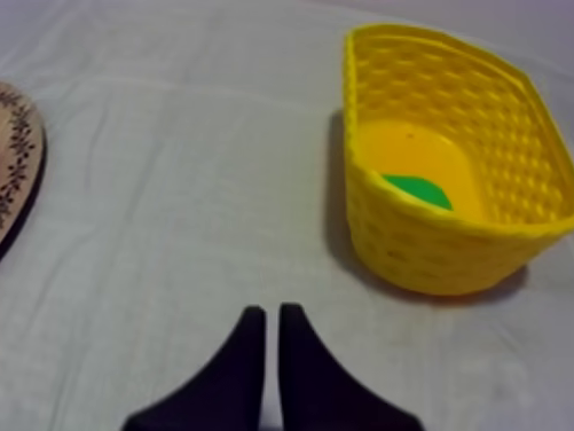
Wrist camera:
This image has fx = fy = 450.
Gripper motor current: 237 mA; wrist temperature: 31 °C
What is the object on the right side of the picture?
A yellow basket
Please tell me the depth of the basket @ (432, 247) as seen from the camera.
Roughly 26.1 cm.
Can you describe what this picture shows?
A robot gripper is above a white cloth surface with a yellow basket holding something green, and part of a round patterned object shows at the left edge.
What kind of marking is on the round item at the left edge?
A dark leafy pattern
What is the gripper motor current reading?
237 mA
